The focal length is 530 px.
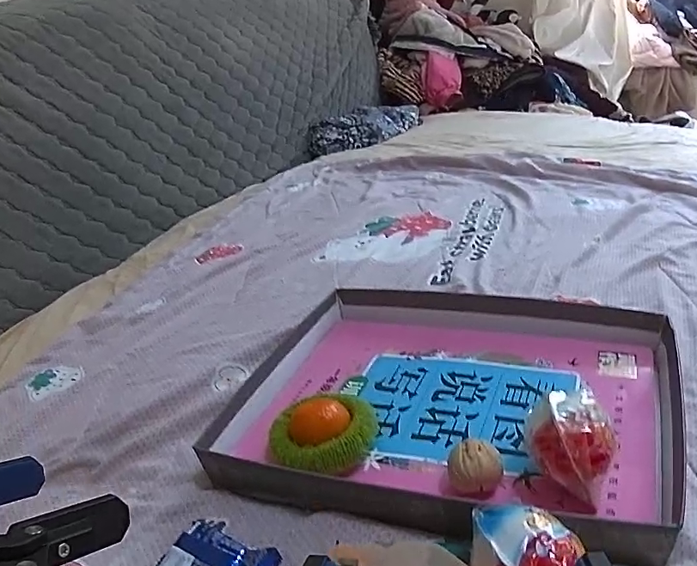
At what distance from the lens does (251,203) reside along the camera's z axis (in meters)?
0.939

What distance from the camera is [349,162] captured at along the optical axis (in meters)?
1.104

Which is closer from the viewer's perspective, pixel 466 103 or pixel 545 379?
pixel 545 379

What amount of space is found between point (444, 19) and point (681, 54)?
1269mm

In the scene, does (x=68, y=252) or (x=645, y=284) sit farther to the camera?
(x=68, y=252)

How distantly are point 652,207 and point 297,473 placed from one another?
61.5 cm

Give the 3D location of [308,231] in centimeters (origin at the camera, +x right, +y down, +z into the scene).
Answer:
(-5.7, -7.4, 74.5)

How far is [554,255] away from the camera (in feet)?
1.831

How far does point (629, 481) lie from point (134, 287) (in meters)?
0.662

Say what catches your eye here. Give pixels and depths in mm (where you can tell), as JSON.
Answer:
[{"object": "shallow grey tray", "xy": [671, 430]}, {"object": "walnut", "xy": [473, 465], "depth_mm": 270}, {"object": "green ring", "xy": [325, 458]}, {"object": "red snack bag", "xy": [572, 435], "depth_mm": 245}]

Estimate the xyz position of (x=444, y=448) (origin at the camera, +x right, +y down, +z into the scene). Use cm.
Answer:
(6.1, 10.5, 31.9)

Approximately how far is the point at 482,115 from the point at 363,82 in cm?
41.2

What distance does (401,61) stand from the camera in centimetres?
187.3

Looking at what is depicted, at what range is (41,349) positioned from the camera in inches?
23.54

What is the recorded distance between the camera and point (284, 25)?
1.402 m

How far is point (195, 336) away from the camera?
53.5 cm

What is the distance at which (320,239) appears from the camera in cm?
70.6

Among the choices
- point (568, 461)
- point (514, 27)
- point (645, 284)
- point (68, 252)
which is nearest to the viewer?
point (568, 461)
